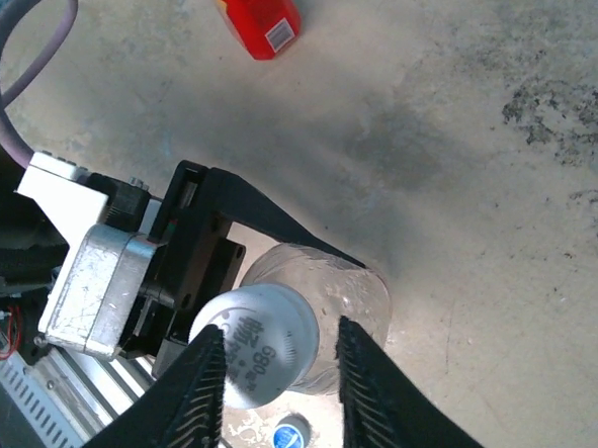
How much reach is still needed along the approach axis to get level with the red bottle? Measure in cm. Number only.
29.8

Along the approach axis only, how far from the fingertips to the white cap seen at 266,321? Measure in cm. Number only.
0.6

Looking down from my wrist, is the red bottle off to my left?
Yes.

For the white cap seen at 266,321, what's the left/right correction for the gripper? Measure in cm.
left by 0.4

Vertically, in the tool's frame, how far is it from the tool tip's line to the red bottle? Measure in cm.
up by 7.2

